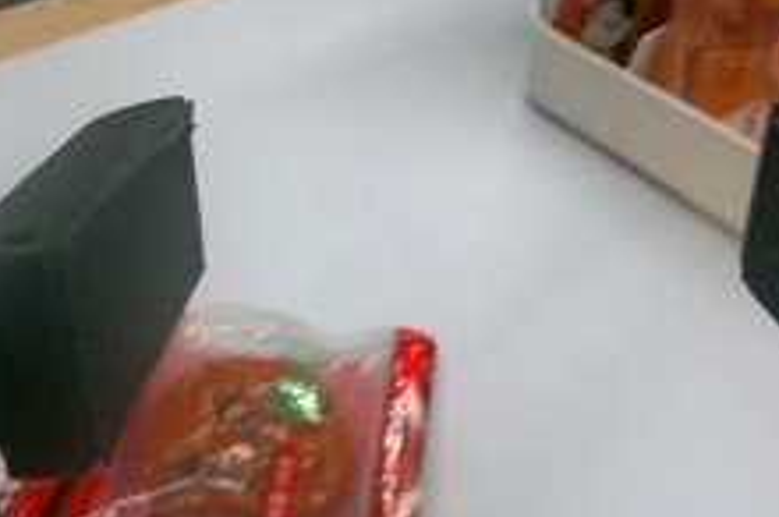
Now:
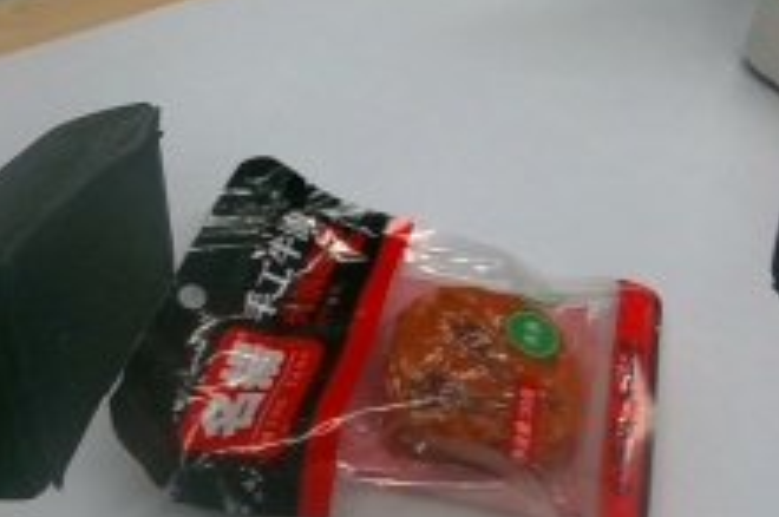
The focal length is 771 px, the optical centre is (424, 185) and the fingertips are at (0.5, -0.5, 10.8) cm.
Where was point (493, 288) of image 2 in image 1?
[262, 355]
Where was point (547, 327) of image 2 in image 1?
[312, 389]
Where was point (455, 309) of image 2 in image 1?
[219, 382]
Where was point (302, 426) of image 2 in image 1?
out of view
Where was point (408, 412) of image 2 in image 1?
[162, 498]
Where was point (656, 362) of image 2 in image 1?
[427, 412]
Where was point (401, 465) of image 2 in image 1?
out of view
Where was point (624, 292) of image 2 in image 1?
[400, 341]
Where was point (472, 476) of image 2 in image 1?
out of view
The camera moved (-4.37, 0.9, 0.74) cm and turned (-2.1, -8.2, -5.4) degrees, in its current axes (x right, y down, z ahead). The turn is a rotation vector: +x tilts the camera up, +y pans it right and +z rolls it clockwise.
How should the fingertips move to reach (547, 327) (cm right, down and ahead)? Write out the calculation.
Same point in image 1: (312, 389)
Lens distortion: small
Without the rotation = (312, 389) rotated by (2.1, 8.2, 5.4) degrees = (407, 351)
Shift in x = 407 − 547 = -140 px
Pixels from centre = 407 − 424 = -17 px
Depth = (focal length × move right − pixels from centre × move ahead) / shift = (771 × (-4.37) − (-17) × 0.74) / (-140) = (-3369.27 − (-12.58)) / (-140) = -3356.69 / (-140) = 24.0 cm
Right of the camera = (x − centre x) × depth / focal length = (547 − 424) × 24.0 / 771 = 3.8 cm
Down from the camera = (y − centre y) × depth / focal length = (327 − 185) × 24.0 / 771 = 4.4 cm
From the fingertips = (right, down, depth) − fingertips = (3.8, 4.4, 24.0) − (0.5, -0.5, 10.8) = (3.3, 4.9, 13.2) cm
Between the fingers? no
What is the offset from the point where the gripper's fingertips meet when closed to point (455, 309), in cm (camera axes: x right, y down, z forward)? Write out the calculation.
Same point in image 1: (219, 382)
Lens distortion: small
Without the rotation = (219, 382) rotated by (2.1, 8.2, 5.4) degrees = (319, 333)
Shift in x = 319 − 455 = -136 px
Pixels from centre = 319 − 424 = -105 px
Depth = (focal length × move right − pixels from centre × move ahead) / shift = (771 × (-4.37) − (-105) × 0.74) / (-136) = (-3369.27 − (-77.7)) / (-136) = -3291.57 / (-136) = 24.2 cm
Right of the camera = (x − centre x) × depth / focal length = (455 − 424) × 24.2 / 771 = 1.0 cm
Down from the camera = (y − centre y) × depth / focal length = (309 − 185) × 24.2 / 771 = 3.9 cm
From the fingertips = (right, down, depth) − fingertips = (1.0, 3.9, 24.2) − (0.5, -0.5, 10.8) = (0.5, 4.4, 13.4) cm
Between the fingers? no
